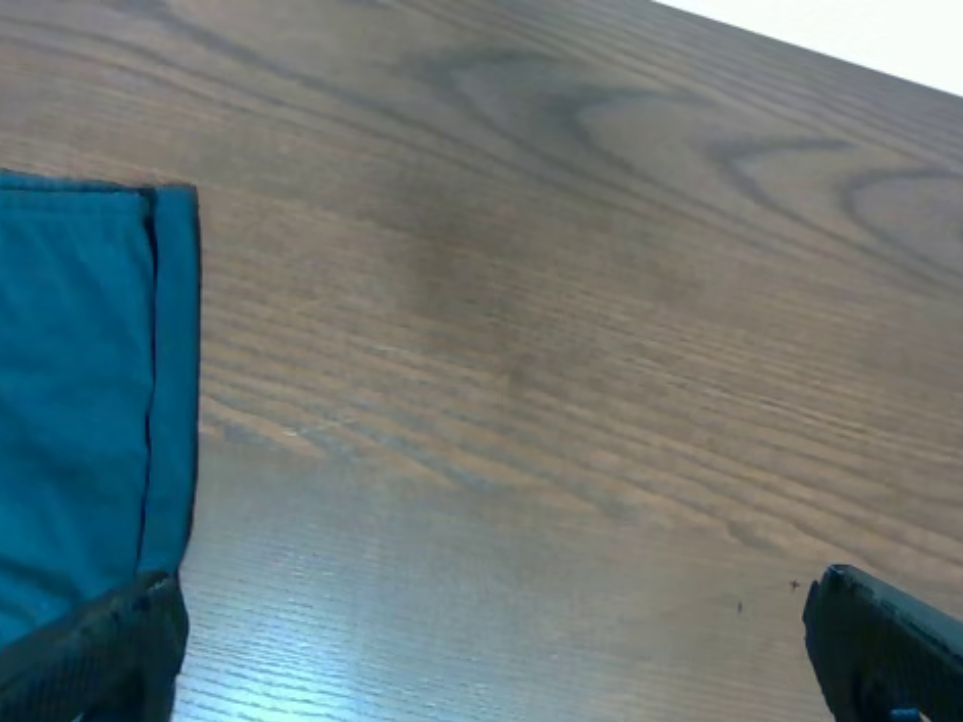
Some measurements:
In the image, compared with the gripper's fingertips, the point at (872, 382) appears higher.
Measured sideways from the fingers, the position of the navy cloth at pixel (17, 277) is 10 in left.
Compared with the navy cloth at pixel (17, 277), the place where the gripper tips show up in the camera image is lower.
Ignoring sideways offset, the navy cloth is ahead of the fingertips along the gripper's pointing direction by 11 in.
